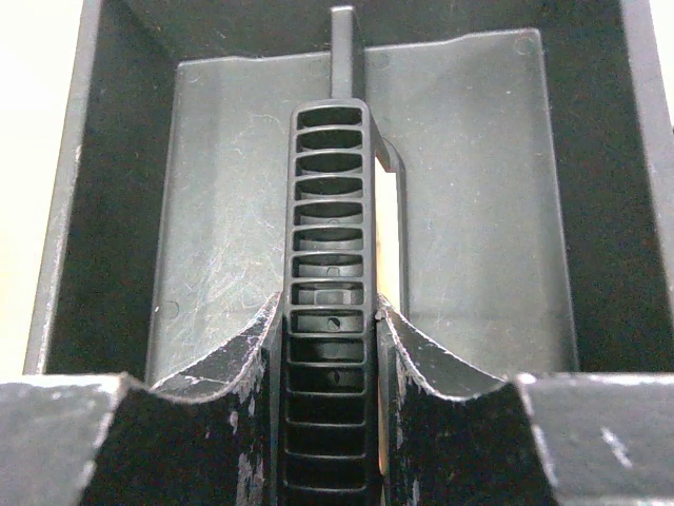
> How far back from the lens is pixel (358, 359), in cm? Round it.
12
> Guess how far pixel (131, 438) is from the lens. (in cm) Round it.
4
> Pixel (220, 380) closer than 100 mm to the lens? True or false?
true
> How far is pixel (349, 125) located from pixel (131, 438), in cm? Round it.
11
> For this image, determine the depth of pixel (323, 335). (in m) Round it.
0.12
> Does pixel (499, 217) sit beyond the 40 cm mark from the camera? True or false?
false
